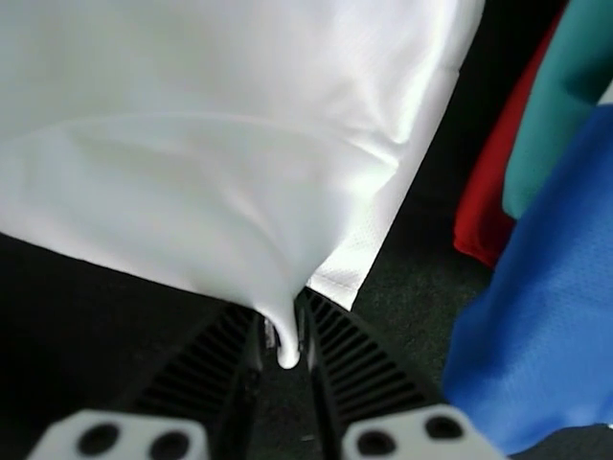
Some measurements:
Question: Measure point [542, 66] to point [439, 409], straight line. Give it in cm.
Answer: 9.7 cm

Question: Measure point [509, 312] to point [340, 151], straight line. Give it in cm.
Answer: 7.0 cm

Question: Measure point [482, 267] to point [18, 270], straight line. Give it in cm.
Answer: 19.2 cm

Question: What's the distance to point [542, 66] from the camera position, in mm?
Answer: 120 mm

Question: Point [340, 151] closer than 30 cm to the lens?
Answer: yes

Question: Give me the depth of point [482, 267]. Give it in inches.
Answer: 6.9 in

